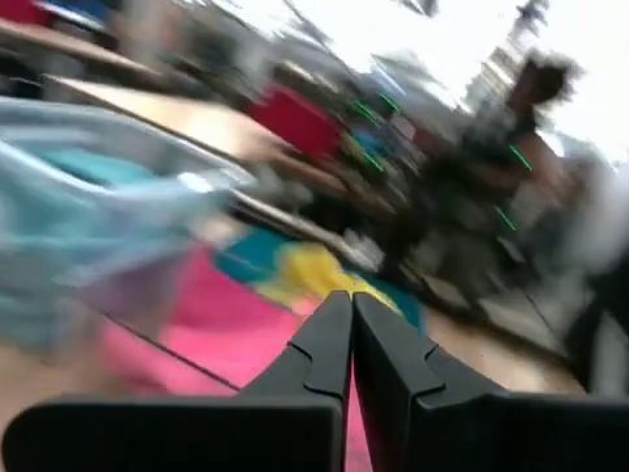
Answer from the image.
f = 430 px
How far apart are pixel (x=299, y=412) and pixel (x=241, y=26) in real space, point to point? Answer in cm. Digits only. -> 581.7
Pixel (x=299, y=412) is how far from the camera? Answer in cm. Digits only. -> 3.5
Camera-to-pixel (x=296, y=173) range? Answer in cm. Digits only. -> 192.8
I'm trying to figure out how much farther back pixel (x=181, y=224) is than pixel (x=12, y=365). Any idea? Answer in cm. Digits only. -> 8.0
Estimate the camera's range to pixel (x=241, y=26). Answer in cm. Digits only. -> 517.8
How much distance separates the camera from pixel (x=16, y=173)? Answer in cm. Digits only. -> 27.2
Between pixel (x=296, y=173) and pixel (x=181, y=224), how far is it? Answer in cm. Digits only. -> 157.1
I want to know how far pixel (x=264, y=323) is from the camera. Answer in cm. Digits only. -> 35.0
